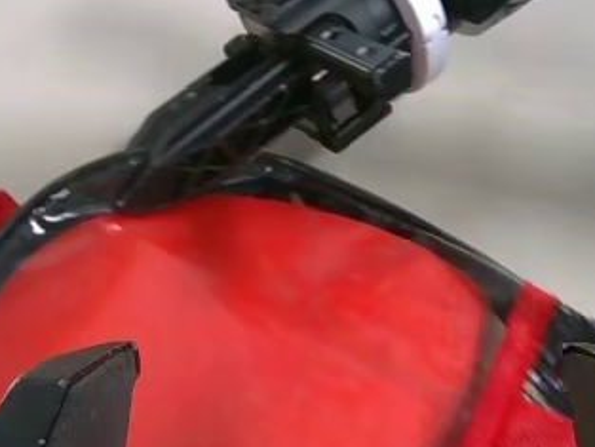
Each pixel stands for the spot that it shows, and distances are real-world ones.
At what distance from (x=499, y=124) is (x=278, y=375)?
177mm

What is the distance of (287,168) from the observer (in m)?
0.272

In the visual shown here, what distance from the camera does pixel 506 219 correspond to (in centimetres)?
30.7

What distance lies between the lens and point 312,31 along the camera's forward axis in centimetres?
23.2

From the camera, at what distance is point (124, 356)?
0.097 m

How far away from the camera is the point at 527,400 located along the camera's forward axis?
23.0 cm

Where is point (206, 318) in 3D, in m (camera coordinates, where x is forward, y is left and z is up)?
(0.235, 0.029, -0.030)

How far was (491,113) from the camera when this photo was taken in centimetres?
35.0

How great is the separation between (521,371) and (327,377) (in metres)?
0.062

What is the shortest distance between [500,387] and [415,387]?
2.7 cm

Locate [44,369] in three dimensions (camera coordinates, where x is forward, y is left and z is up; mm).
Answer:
(83, 29, -17)

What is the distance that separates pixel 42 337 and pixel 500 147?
0.701 ft

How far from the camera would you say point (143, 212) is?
0.251 meters

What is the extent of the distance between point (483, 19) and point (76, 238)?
15.9 centimetres

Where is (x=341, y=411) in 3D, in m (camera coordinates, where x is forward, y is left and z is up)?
(0.223, -0.013, -0.057)

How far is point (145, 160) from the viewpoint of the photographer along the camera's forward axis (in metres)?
0.242

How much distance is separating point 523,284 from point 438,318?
0.117ft

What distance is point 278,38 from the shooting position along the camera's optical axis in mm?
236
